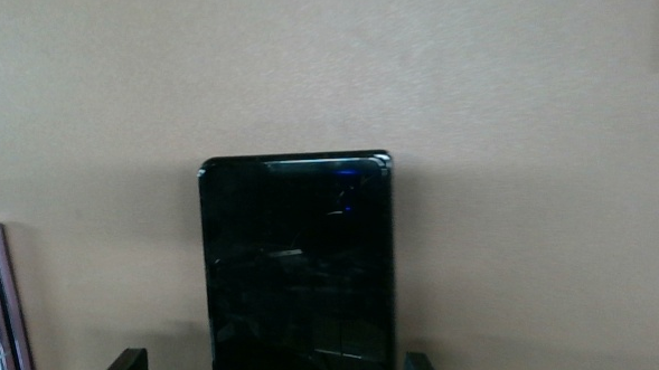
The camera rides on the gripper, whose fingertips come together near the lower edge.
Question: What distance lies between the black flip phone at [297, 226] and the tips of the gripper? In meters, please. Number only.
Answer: 0.05

